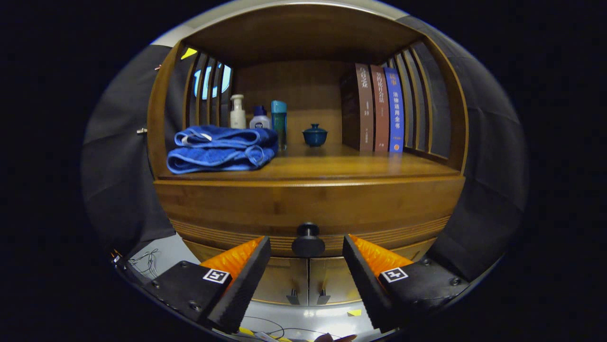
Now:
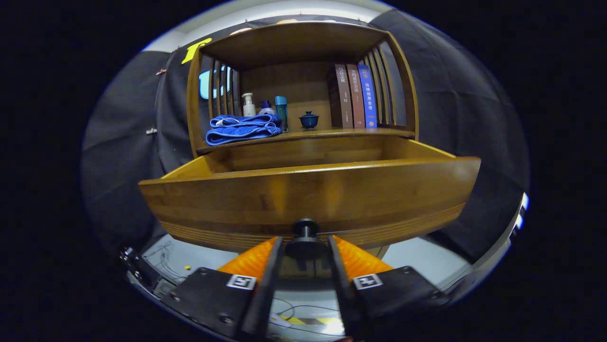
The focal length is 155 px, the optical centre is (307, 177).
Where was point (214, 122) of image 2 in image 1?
[180, 138]
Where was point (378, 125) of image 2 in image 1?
[404, 150]
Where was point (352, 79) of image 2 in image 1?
[377, 84]
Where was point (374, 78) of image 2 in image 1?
[403, 86]
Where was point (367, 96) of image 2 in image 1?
[395, 110]
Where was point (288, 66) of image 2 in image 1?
[293, 64]
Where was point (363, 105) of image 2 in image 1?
[388, 121]
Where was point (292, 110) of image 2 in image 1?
[294, 120]
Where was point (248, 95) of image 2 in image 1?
[238, 97]
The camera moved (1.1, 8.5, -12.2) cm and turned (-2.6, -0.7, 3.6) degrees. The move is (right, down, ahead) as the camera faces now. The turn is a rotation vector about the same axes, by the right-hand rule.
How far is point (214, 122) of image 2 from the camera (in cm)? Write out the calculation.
Match in image 1: (180, 138)
Lens distortion: too large to triangulate
Estimated depth ≈ 31.6 cm
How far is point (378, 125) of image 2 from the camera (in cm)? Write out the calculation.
Match in image 1: (404, 150)
Lens distortion: too large to triangulate
Estimated depth ≈ 45.6 cm
